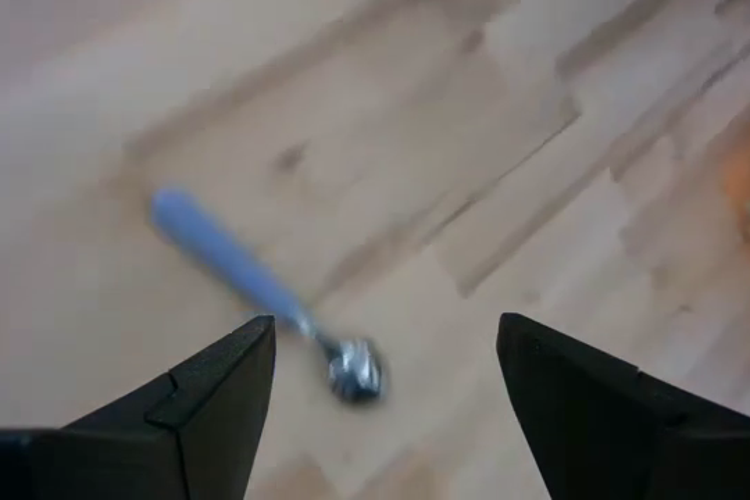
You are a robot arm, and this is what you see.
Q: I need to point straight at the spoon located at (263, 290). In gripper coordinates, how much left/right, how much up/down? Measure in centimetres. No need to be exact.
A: 5 left and 4 down
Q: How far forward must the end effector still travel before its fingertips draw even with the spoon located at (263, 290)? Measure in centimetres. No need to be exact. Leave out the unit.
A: 11
